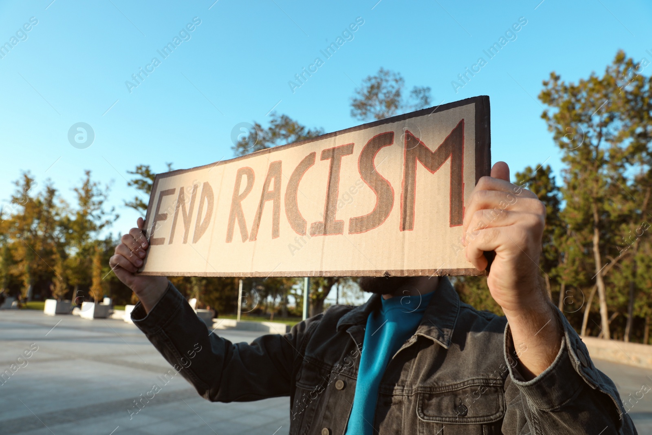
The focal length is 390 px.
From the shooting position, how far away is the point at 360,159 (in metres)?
1.45

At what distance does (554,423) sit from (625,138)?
18.7 meters

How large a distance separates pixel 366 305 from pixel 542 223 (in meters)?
1.13

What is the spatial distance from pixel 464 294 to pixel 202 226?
18495 mm

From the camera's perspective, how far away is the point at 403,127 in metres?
1.39

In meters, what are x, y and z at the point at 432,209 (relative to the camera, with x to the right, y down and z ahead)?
(0.34, -0.03, 1.24)

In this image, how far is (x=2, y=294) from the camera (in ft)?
72.2

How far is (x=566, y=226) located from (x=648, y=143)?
171 inches

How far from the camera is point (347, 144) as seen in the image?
4.93ft

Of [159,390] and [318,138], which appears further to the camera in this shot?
[159,390]

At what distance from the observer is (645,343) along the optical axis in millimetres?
19562

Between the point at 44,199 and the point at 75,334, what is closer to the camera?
the point at 75,334

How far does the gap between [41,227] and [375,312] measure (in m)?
31.1

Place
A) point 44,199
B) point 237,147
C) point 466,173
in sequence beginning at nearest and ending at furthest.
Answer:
point 466,173, point 237,147, point 44,199

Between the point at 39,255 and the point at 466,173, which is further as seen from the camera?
the point at 39,255

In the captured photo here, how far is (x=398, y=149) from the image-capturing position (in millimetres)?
1373

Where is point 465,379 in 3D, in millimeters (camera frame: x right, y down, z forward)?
(516, 598, 1452)

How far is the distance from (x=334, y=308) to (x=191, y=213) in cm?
90

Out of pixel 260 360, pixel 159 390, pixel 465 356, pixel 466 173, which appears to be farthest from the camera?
pixel 159 390

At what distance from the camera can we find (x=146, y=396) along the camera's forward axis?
17.2 feet

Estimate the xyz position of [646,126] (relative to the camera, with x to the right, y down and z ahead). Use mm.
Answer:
(12482, -3534, 15289)

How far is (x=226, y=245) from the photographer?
5.49 feet

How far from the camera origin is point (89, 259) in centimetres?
2472
